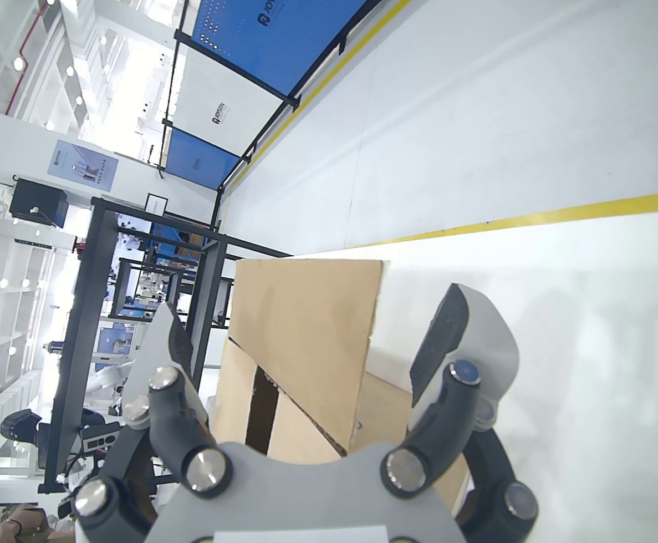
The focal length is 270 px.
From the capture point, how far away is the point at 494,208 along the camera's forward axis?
93.2 cm

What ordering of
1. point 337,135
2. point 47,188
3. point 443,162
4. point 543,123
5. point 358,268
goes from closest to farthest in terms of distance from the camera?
point 358,268, point 543,123, point 443,162, point 337,135, point 47,188

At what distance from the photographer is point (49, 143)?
304.3 cm

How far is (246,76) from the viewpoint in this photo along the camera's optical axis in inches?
96.40

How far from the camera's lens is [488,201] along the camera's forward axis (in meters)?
0.954

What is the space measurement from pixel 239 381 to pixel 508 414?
28.4 cm

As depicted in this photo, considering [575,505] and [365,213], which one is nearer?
[575,505]

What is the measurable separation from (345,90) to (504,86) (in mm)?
1346

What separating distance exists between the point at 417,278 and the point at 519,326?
12.4 centimetres

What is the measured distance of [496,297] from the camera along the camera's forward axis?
0.260m

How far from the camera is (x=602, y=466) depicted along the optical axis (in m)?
0.175

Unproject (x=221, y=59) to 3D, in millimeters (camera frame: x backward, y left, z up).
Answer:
(-2288, 959, 1889)

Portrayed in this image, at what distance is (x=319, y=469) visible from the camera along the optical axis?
0.194 feet

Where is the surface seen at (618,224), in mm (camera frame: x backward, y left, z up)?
(-193, -220, 35)

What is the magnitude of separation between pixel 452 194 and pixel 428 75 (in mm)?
743

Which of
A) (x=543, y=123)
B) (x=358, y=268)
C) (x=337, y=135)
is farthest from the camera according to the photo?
(x=337, y=135)

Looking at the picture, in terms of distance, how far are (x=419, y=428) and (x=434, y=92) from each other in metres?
1.593

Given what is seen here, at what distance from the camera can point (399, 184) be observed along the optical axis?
52.83 inches

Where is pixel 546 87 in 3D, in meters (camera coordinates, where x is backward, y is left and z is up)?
(-0.855, -0.735, 0.619)

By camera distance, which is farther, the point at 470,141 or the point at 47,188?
the point at 47,188

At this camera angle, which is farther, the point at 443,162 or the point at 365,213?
the point at 365,213

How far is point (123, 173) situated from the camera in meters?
3.528

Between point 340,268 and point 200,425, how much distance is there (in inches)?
5.44
